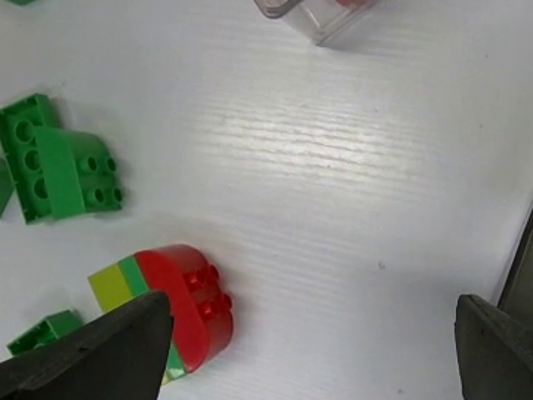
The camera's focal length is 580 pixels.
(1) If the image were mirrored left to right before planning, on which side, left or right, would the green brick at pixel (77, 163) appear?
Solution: right
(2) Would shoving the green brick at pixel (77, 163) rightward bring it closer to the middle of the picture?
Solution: yes
